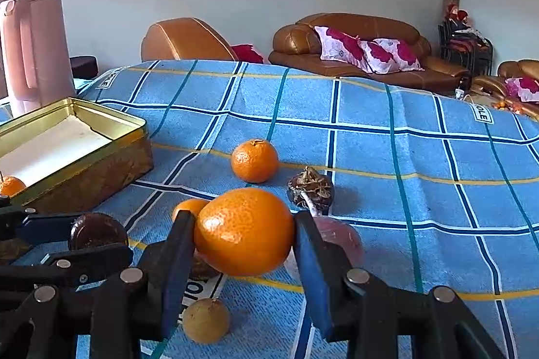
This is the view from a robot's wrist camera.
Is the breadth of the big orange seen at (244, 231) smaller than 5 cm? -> Yes
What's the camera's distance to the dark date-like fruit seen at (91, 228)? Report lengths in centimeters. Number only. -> 15.8
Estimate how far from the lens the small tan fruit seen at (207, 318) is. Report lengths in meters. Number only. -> 0.141
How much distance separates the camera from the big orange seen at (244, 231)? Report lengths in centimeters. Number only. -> 10.1
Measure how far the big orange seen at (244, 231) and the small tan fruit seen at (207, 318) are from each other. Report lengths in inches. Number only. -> 3.1
